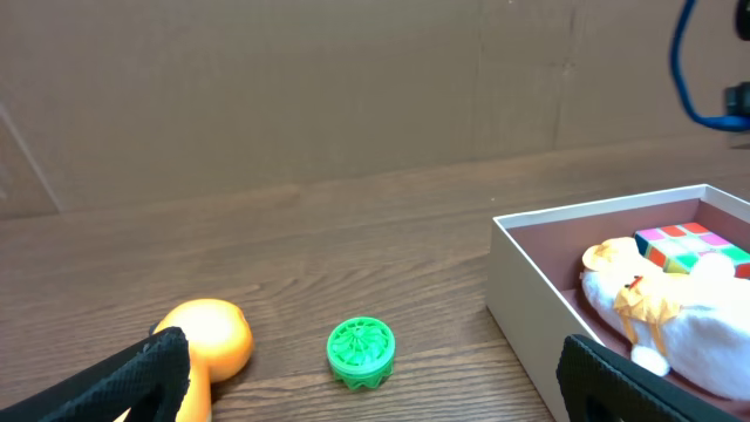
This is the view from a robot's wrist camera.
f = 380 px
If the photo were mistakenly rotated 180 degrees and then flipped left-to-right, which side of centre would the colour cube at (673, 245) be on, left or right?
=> right
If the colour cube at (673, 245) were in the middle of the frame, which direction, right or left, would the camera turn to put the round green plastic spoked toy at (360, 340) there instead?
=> left
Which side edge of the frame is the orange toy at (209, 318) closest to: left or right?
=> left
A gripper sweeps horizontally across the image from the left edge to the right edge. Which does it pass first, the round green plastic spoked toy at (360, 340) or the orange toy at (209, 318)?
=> the orange toy
